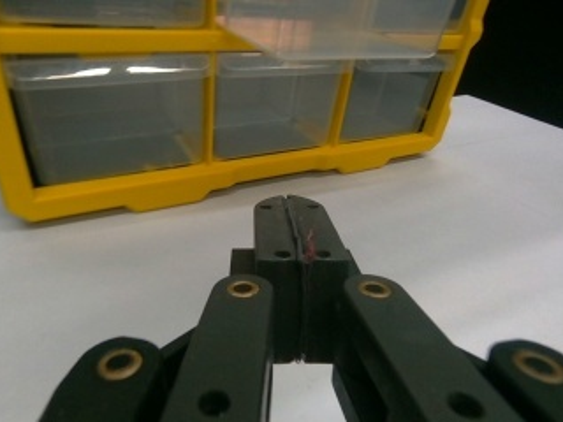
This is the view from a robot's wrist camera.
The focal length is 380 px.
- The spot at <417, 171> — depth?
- Around 0.393 m.
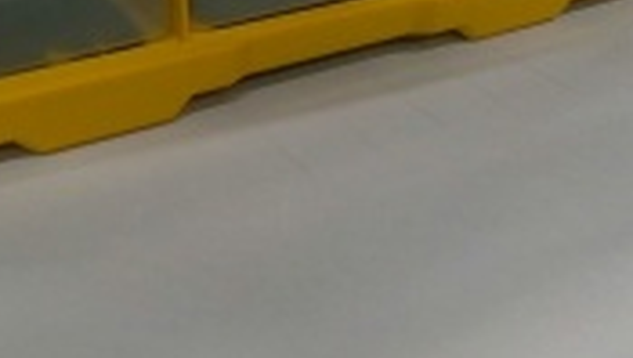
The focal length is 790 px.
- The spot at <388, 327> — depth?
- Around 0.205 m.
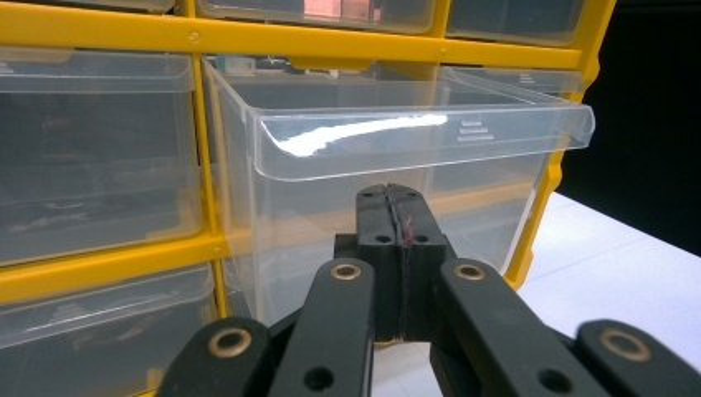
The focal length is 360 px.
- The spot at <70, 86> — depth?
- Around 0.119 m.
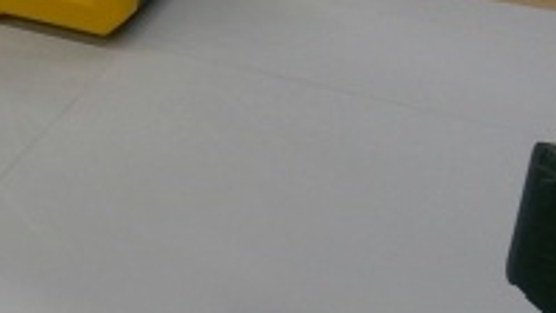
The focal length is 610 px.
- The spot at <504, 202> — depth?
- Around 0.245 m.
